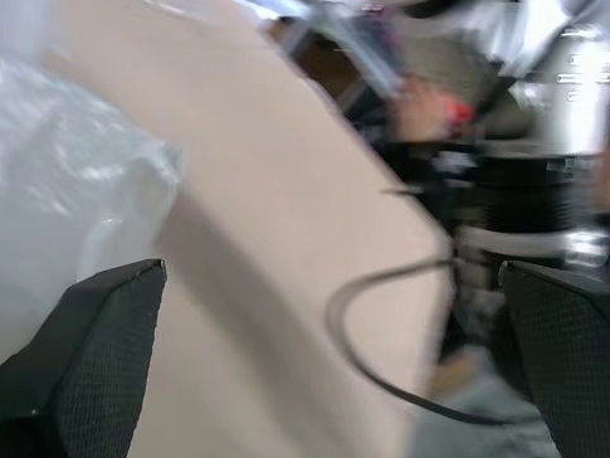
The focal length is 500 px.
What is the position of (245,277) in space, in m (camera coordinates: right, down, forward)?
(-0.037, 0.031, 0.311)

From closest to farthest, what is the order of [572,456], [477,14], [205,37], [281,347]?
[572,456]
[477,14]
[281,347]
[205,37]

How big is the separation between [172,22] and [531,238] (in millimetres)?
385

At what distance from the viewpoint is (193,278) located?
276 millimetres

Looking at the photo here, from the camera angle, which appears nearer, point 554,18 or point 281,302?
point 554,18

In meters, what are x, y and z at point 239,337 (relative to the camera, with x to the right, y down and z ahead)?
(-0.037, 0.061, 0.275)

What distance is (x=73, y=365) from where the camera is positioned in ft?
0.196

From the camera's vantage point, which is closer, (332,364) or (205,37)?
(332,364)

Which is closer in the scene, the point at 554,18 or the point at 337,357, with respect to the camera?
the point at 554,18

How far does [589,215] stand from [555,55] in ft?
0.253

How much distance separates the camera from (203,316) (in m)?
0.265

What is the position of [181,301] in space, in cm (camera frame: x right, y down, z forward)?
(-6.6, 3.9, 26.0)

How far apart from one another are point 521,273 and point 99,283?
0.261 feet

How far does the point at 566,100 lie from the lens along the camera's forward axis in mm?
225

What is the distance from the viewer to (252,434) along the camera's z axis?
240 mm

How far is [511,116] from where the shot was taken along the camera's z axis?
233mm

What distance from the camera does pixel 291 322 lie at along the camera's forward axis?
0.315m

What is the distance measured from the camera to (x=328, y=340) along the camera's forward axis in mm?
330

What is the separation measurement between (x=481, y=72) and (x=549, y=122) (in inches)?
1.50

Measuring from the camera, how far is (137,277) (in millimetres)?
85

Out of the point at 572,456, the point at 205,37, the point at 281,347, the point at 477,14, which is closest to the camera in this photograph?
the point at 572,456

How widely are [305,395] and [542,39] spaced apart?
217 millimetres

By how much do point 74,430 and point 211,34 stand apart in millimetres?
523
